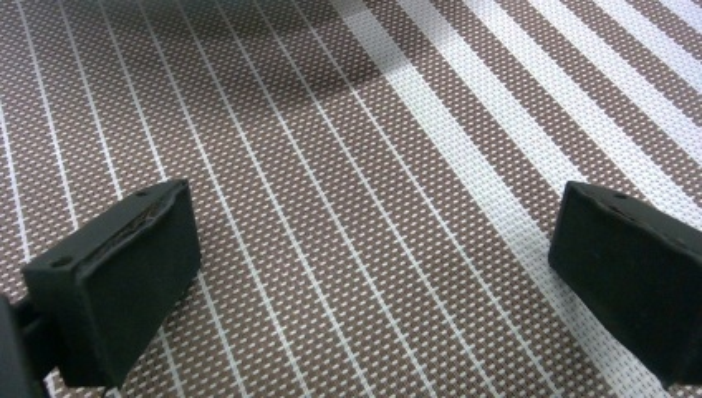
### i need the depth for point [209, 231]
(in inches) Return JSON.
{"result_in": 3.8}

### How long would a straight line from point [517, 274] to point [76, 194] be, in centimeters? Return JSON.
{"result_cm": 12.3}

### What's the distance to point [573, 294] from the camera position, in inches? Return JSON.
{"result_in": 3.6}

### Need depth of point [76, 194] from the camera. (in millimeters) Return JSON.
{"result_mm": 101}

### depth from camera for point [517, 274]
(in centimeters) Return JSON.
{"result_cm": 9.4}

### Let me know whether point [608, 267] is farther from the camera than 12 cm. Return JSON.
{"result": false}

